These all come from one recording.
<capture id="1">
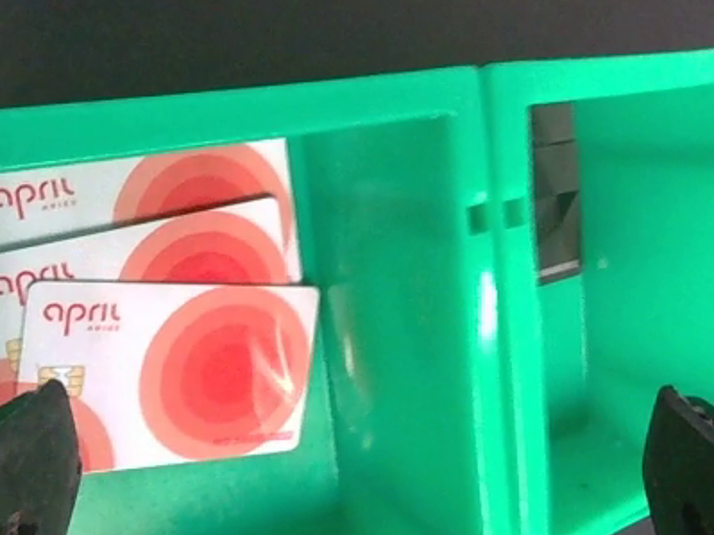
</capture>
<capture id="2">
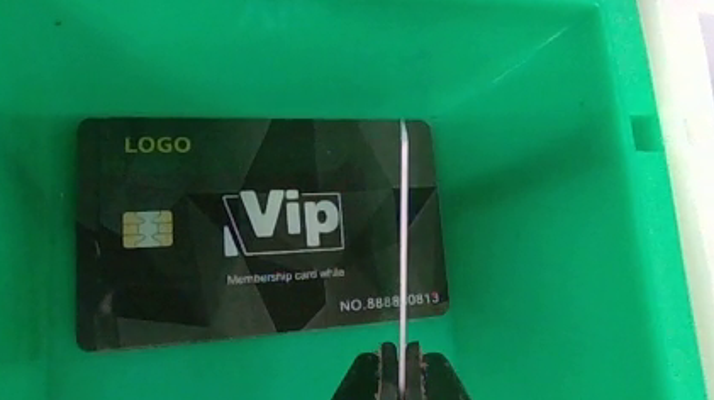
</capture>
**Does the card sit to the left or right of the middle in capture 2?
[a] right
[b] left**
b

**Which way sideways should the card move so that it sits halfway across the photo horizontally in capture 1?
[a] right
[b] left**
a

